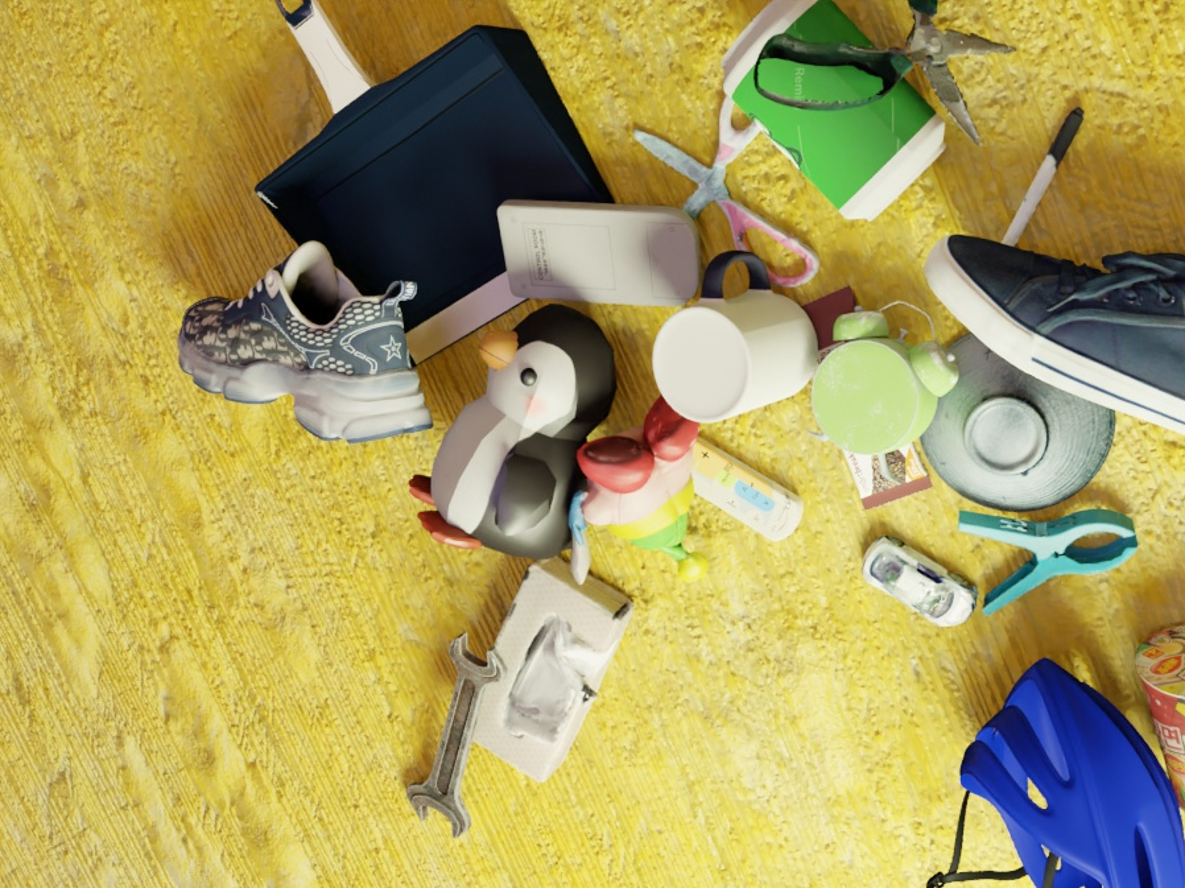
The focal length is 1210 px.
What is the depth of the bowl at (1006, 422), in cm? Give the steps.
Endpoints: (940, 400), (1091, 480)
True size ≈ 11.7 cm
Size in the image = sqrt((1091 - 940)^2 + (480 - 400)^2) = 171 px
Distance = focal length * true size / size in the image = 1210 * 11.7 / 171 = 82.8 cm
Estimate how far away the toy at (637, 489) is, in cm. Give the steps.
Endpoints: (683, 416), (684, 580)
True size ≈ 12.1 cm
Size in the image = sqrt((684 - 683)^2 + (580 - 416)^2) = 164 px
Distance = focal length * true size / size in the image = 1210 * 12.1 / 164 = 89.3 cm
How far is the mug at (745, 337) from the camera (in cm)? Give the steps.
Endpoints: (733, 251), (733, 417)
True size ≈ 11.6 cm
Size in the image = 417 - 251 = 166 px
Distance = focal length * true size / size in the image = 1210 * 11.6 / 166 = 84.6 cm
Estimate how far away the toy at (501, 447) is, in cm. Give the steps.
Endpoints: (554, 305), (477, 547)
True size ≈ 19.3 cm
Size in the image = sqrt((554 - 477)^2 + (547 - 305)^2) = 254 px
Distance = focal length * true size / size in the image = 1210 * 19.3 / 254 = 91.9 cm
